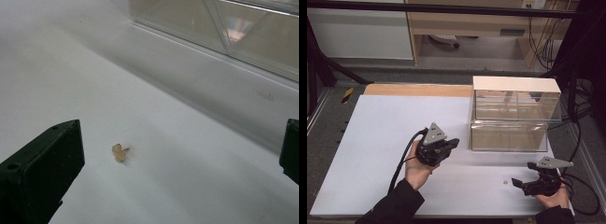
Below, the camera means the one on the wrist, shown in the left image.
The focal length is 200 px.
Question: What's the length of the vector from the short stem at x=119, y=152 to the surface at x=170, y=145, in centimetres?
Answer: 3.6

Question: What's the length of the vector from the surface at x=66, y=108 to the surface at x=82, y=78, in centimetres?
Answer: 3.6

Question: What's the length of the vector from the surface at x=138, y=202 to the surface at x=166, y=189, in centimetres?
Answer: 1.9

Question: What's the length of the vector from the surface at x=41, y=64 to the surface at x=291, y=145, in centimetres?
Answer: 24.3

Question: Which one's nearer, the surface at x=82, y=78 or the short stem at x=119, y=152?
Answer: short stem at x=119, y=152

